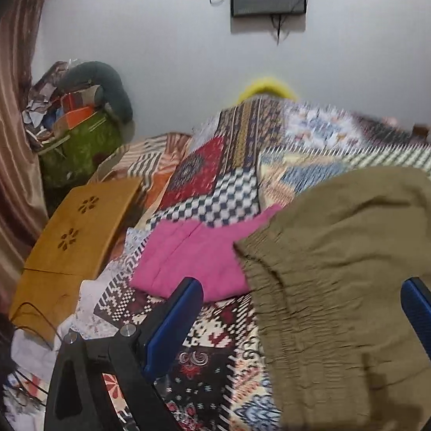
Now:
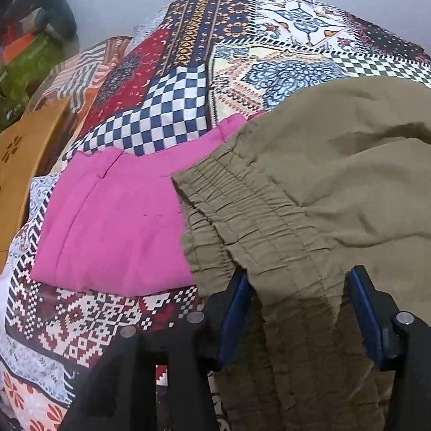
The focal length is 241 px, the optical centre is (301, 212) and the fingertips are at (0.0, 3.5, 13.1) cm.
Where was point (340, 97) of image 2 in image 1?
[330, 190]
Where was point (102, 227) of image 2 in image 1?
[188, 264]
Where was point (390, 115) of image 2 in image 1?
[361, 196]
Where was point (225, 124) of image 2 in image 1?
[268, 211]
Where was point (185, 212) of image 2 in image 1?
[242, 261]
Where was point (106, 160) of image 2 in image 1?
[188, 228]
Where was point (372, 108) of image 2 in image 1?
[349, 194]
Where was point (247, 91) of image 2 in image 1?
[283, 188]
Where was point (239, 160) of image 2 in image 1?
[272, 233]
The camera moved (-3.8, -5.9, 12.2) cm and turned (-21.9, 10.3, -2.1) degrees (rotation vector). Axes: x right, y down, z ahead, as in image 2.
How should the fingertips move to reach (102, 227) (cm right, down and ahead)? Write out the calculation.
Same point in image 1: (188, 264)
Lens distortion: too large to triangulate
Depth ~ 14.6 cm
Right of the camera ~ -16.4 cm
Down from the camera ~ 1.3 cm
Offset = (right, down, depth) - fingertips = (-16.4, 1.3, 14.6) - (0.0, 3.5, 13.1) = (-16.4, -2.2, 1.5) cm
Would closing now pinch that exact spot? no
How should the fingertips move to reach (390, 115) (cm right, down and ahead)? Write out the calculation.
Same point in image 1: (361, 196)
Lens distortion: too large to triangulate
Depth ~ 18.7 cm
Right of the camera ~ 7.7 cm
Down from the camera ~ -8.4 cm
Offset = (right, down, depth) - fingertips = (7.7, -8.4, 18.7) - (0.0, 3.5, 13.1) = (7.7, -11.9, 5.6) cm
Would closing now pinch that exact spot? no
